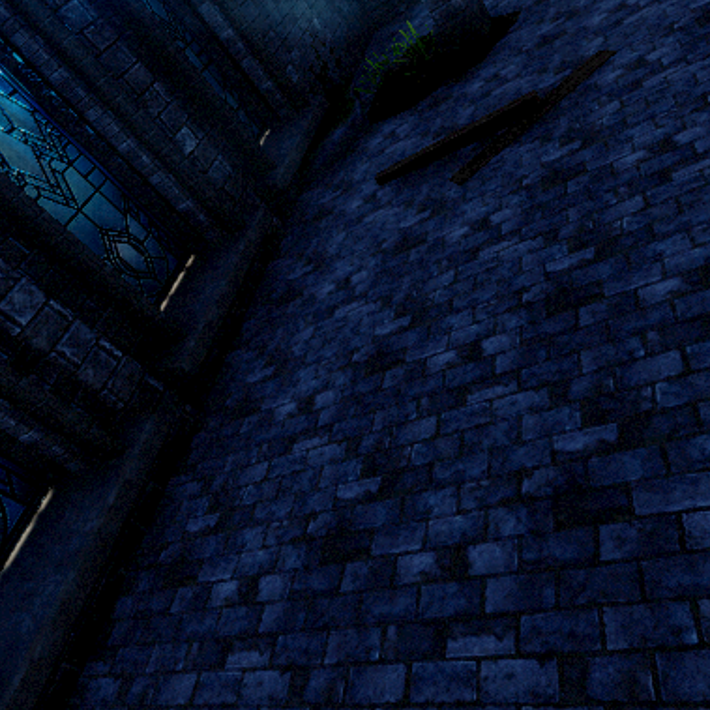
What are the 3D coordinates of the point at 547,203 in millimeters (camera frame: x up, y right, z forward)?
(1214, 1553, 4667)

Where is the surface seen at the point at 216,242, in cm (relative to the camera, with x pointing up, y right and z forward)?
(126, -153, 687)

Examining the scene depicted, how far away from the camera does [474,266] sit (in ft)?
15.5

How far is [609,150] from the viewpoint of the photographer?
15.2 ft

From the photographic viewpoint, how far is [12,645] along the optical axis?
3.97 metres

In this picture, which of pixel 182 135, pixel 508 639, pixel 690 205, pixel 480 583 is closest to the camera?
pixel 508 639

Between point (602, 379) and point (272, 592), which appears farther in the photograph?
point (272, 592)

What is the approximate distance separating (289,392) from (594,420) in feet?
9.06

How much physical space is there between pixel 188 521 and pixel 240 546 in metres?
0.78

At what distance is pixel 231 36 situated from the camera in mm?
8131

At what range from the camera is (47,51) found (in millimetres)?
5639

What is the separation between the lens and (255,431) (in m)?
5.10

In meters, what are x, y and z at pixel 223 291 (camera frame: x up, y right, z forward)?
(0.64, -1.28, 6.09)

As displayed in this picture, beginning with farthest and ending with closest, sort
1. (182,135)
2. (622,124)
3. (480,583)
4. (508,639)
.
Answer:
(182,135)
(622,124)
(480,583)
(508,639)

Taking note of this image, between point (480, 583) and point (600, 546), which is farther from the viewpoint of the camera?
point (480, 583)

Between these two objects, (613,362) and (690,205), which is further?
(690,205)

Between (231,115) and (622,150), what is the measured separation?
4.62m

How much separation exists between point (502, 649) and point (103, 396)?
3.80 metres

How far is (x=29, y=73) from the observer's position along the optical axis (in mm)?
5839

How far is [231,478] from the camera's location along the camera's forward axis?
487cm

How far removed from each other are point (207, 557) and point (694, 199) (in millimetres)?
4121

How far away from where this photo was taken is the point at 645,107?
15.4 ft

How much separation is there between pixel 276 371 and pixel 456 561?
9.51 ft
